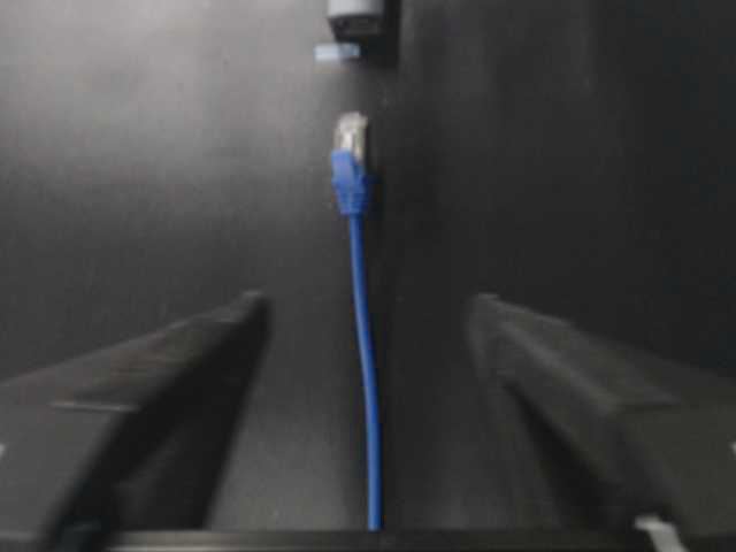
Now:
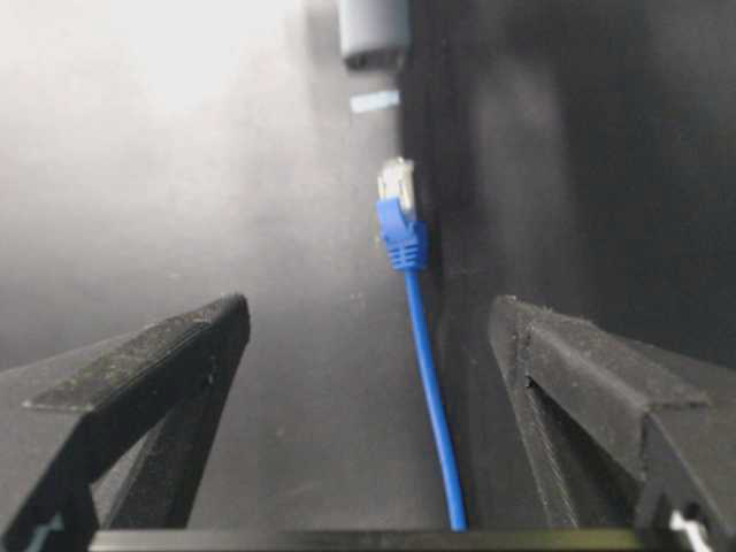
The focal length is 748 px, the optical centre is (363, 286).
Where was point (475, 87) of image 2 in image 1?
[429, 50]
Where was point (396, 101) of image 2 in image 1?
[357, 54]
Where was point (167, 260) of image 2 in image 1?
[132, 179]
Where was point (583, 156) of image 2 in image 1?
[516, 128]
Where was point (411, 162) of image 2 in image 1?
[365, 118]
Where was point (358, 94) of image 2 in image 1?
[322, 43]
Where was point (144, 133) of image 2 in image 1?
[114, 52]
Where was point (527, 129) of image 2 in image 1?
[470, 96]
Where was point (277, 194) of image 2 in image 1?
[240, 129]
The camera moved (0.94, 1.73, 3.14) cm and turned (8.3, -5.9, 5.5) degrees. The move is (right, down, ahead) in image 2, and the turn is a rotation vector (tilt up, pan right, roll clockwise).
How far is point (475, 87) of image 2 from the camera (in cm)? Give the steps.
Same point in image 1: (429, 50)
Lens distortion: small
Without the rotation = (429, 50) rotated by (-8.3, 5.9, -5.5) degrees = (486, 154)
Disparity in y = 154 - 87 = 67 px
Pixels from centre = 154 - 286 = -132 px
Depth = (focal length × move down - pixels from centre × move ahead) / disparity = (748 × 1.73 - (-132) × 3.14) / 67 = (1294.04 - (-414.48)) / 67 = 1708.52 / 67 = 25.5 cm
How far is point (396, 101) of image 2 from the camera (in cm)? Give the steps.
Same point in image 1: (357, 54)
Lens distortion: small
Without the rotation = (357, 54) rotated by (-8.3, 5.9, -5.5) degrees = (417, 166)
Disparity in y = 166 - 101 = 65 px
Pixels from centre = 166 - 286 = -120 px
Depth = (focal length × move down - pixels from centre × move ahead) / disparity = (748 × 1.73 - (-120) × 3.14) / 65 = (1294.04 - (-376.8)) / 65 = 1670.84 / 65 = 25.7 cm
